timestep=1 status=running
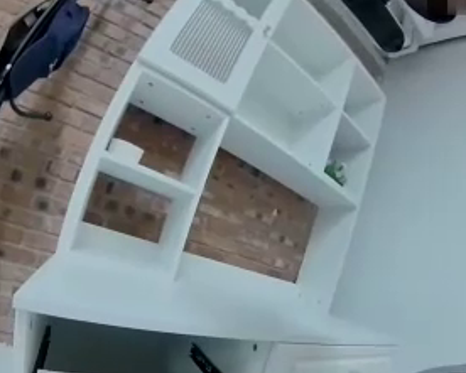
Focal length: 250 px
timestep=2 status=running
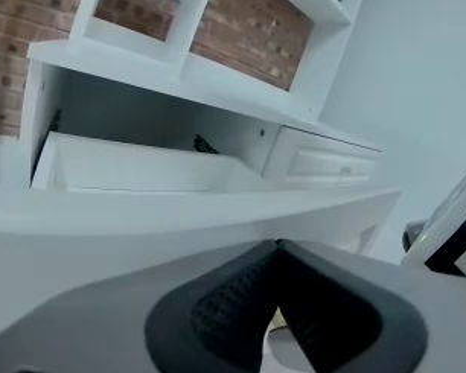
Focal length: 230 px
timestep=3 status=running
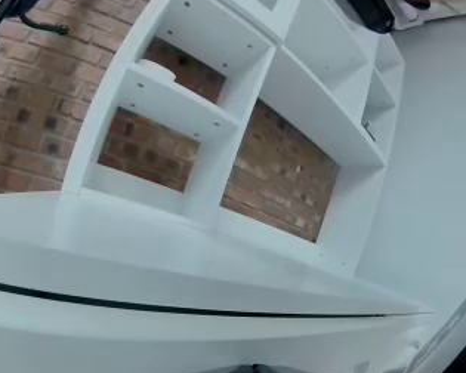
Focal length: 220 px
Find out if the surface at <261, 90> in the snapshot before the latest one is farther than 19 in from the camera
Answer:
Yes.
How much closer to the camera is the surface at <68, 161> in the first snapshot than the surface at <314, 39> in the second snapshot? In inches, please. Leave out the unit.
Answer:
5.4
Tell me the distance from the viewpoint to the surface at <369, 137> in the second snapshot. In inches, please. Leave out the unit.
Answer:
45.1
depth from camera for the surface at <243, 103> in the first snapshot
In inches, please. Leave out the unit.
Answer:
45.2
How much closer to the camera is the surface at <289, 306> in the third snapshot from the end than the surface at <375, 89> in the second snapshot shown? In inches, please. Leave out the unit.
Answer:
8.3
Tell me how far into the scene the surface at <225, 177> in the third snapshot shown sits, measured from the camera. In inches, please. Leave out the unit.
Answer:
20.3
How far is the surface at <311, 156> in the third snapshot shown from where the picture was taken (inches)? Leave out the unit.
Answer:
44.3
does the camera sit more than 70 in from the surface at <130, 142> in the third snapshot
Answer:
No.
